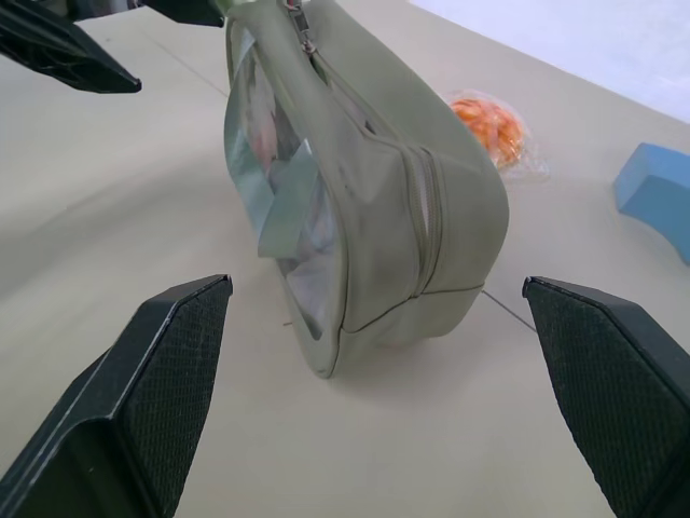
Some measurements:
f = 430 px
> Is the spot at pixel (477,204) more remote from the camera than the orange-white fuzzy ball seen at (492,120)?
no
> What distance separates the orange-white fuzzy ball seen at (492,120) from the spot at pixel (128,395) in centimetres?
43.6 cm
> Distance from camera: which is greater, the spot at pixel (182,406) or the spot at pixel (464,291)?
the spot at pixel (464,291)
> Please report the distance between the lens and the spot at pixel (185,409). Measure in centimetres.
7.3 cm
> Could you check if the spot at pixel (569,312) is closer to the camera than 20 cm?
yes
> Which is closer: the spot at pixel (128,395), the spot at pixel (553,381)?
the spot at pixel (128,395)
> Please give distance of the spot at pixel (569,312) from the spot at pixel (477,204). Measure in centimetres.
10.9 cm
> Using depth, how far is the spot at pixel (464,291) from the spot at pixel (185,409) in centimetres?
16.8 cm
